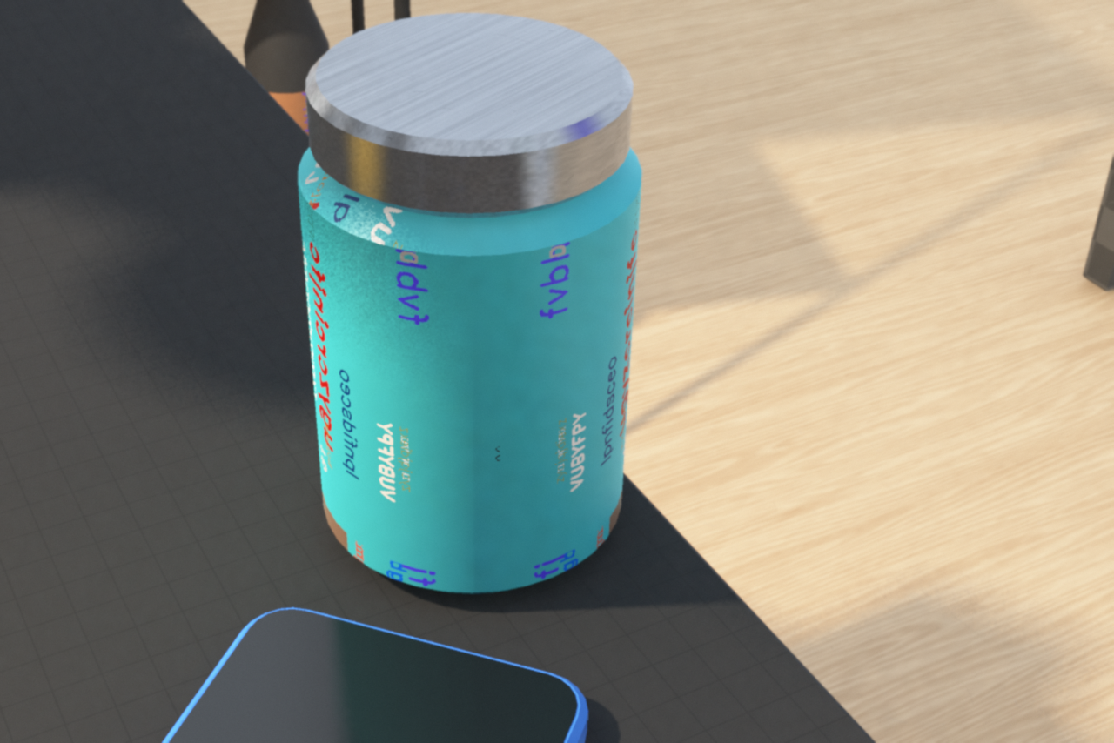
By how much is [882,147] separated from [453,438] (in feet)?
5.64

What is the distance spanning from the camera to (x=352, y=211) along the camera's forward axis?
0.911 ft

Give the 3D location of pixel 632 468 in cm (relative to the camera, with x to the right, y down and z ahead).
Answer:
(6.8, 8.7, 139.3)

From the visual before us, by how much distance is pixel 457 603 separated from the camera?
0.32 meters

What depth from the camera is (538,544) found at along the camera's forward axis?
31.4cm

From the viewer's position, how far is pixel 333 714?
11.25 inches

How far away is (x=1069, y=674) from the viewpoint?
1197mm

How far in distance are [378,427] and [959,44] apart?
2.06m

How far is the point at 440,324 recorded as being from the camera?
280 mm

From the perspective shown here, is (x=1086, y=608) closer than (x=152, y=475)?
No

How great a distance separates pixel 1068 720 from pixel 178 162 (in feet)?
2.96

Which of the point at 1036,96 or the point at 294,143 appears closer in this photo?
the point at 294,143

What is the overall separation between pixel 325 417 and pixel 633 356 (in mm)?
1234

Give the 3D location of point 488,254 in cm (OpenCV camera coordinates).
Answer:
(-1.2, -2.0, 27.2)

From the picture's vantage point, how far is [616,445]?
32.0cm

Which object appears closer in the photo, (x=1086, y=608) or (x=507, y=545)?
(x=507, y=545)

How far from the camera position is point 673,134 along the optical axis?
1.95m
